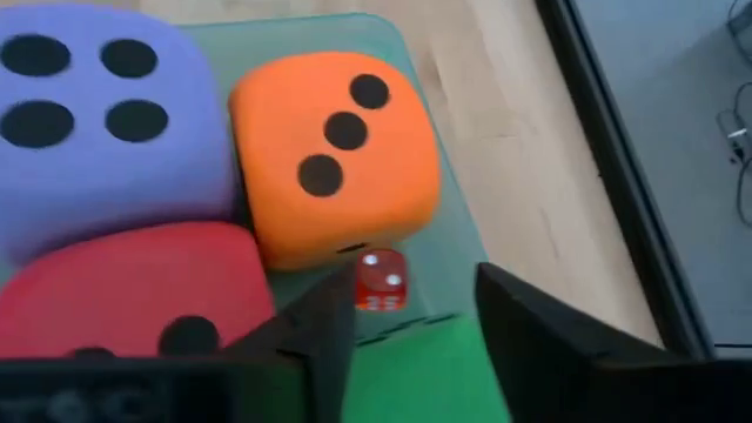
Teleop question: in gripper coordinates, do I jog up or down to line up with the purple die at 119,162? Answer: In the gripper's frame, pointing straight at the purple die at 119,162 requires the gripper to move up.
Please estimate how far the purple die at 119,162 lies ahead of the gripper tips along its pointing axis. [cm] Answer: Approximately 1.7 centimetres.
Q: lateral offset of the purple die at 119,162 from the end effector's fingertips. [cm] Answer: For the purple die at 119,162: 8.9 centimetres to the left.
